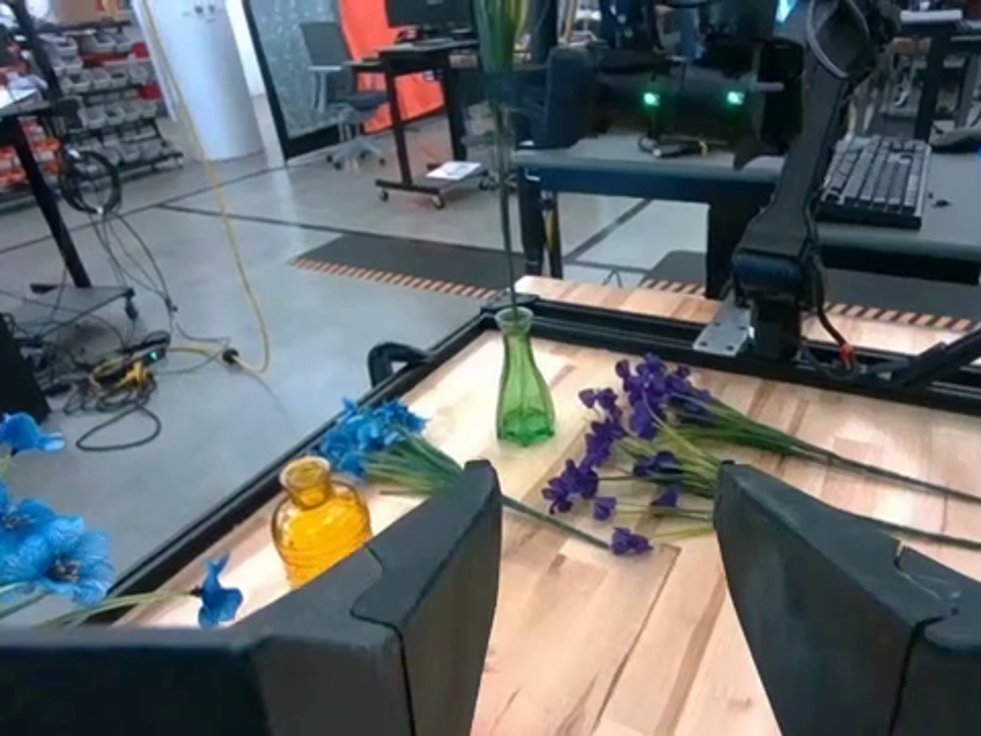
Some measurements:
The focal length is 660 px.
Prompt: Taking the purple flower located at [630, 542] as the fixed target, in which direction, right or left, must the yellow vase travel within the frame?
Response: Right.

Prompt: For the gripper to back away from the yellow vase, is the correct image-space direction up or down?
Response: Up.

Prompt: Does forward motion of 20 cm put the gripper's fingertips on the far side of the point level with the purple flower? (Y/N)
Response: N.

